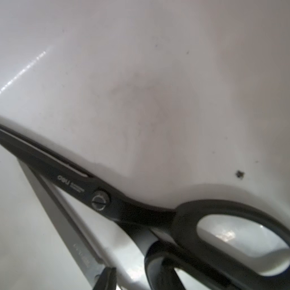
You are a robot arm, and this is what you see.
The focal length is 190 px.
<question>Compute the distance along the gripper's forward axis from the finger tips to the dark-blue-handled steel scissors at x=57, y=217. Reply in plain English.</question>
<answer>0.024 metres or so.</answer>
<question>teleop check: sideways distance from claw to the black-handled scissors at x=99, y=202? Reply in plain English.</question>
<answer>About 0.019 metres left, I think.</answer>
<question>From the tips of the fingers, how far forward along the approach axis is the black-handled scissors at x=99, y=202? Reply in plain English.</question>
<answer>Around 0.018 metres to go.</answer>
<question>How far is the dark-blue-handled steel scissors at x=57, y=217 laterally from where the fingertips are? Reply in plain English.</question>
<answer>For the dark-blue-handled steel scissors at x=57, y=217: 0.045 metres left.</answer>
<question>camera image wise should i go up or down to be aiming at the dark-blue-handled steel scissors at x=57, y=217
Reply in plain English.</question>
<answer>In the picture, up.</answer>
